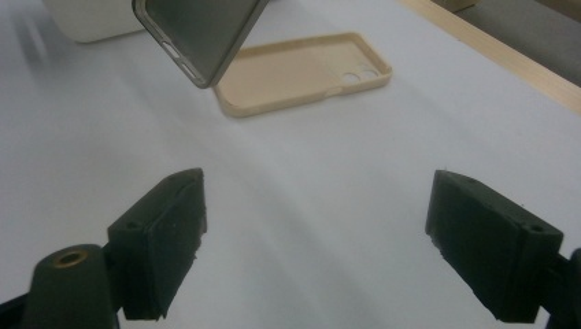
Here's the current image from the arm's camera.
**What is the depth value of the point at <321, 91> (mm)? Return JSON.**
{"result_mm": 267}

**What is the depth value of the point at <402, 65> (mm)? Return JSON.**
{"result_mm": 314}

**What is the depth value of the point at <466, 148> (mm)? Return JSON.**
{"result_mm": 253}

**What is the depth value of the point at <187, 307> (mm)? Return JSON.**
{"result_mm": 165}

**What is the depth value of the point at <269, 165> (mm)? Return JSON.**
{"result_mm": 225}

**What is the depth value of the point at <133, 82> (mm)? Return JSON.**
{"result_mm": 262}

